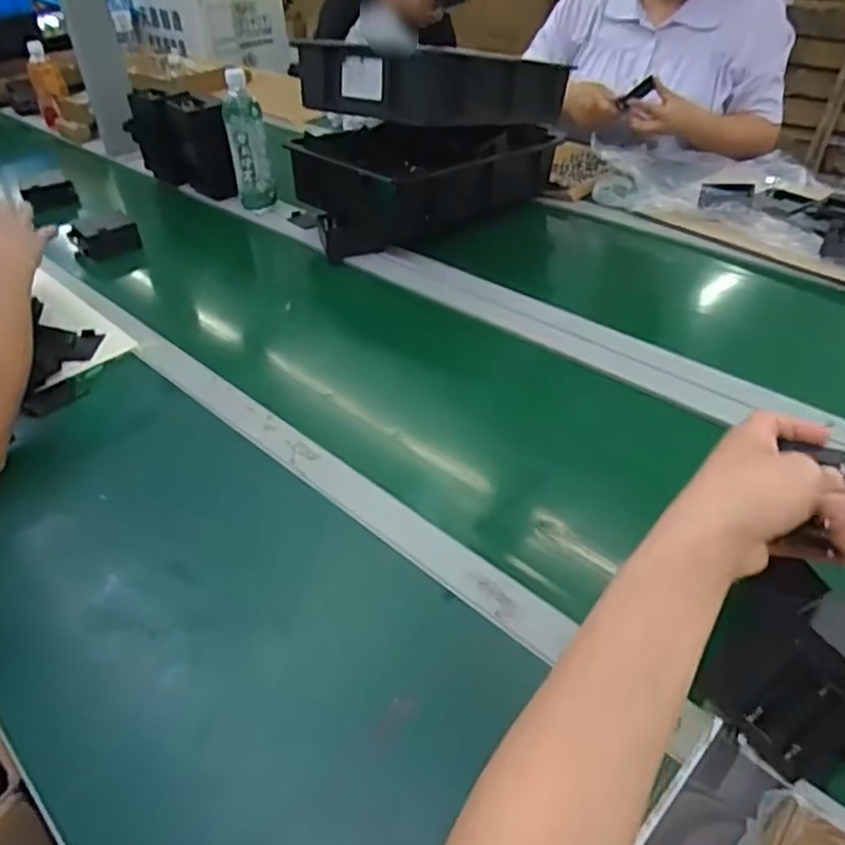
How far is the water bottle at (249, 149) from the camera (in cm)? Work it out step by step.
Opposite edges: (233, 67), (262, 212)
Real size ≈ 25.6 cm
Apparent size = √((262 − 233)² + (212 − 67)²) = 148 px
Focal length ≈ 670 px
Distance from the camera = focal length × real size ÷ apparent size = 670 × 25.6 ÷ 148 = 115.9 cm
